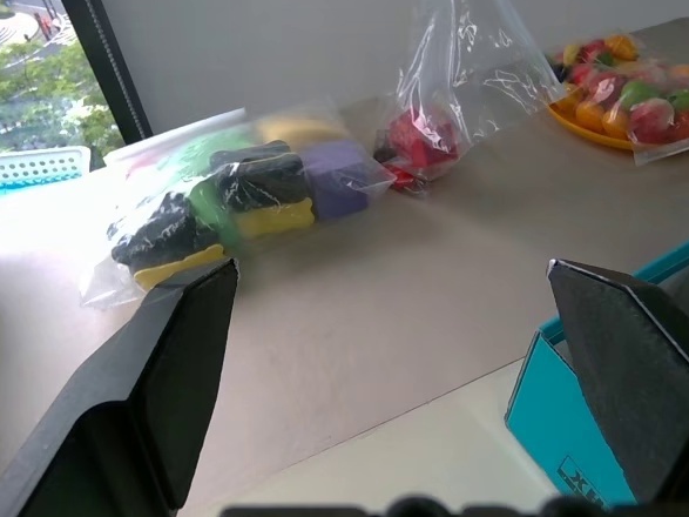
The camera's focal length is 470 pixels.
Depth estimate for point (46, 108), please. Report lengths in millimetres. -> 1158 mm
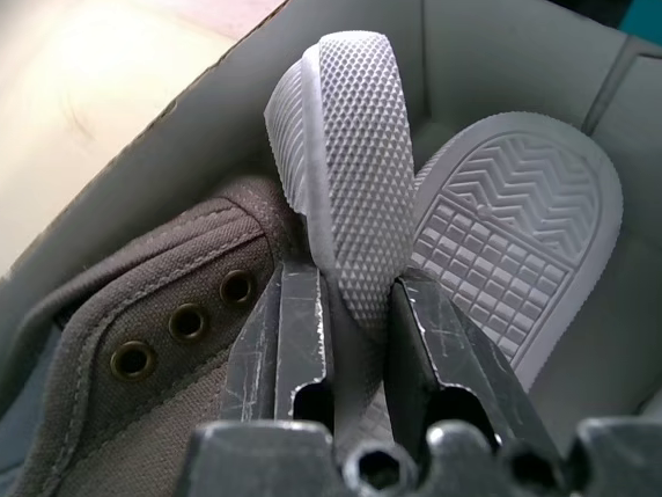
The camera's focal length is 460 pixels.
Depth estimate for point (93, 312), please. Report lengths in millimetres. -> 90 mm
